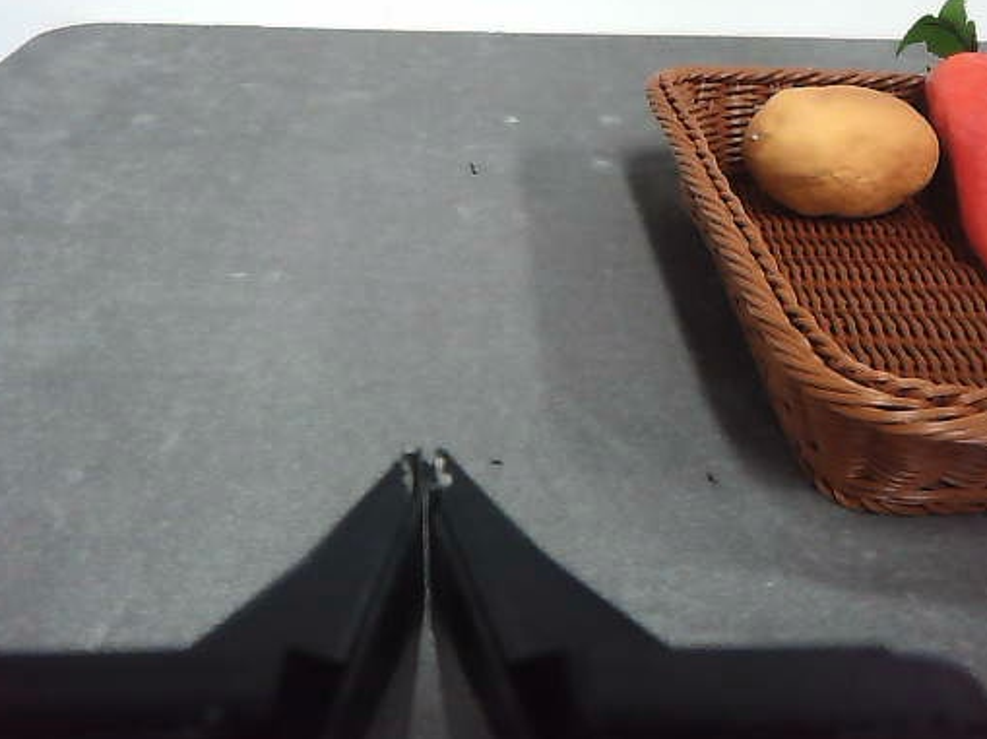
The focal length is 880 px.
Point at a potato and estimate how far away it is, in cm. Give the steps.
Pixel: (840, 150)
Edges: (841, 86), (841, 216)
Apparent size = 216 - 86 = 130 px
True size ~ 6.1 cm
Depth = focal length * true size / apparent size = 880 * 6.1 / 130 = 41.3 cm
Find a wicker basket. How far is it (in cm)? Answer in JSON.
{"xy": [891, 350], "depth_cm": 34.0}
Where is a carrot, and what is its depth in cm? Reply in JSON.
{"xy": [974, 86], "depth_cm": 42.2}
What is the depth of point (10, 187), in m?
0.455
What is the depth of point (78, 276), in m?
0.386
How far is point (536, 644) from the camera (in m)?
0.078
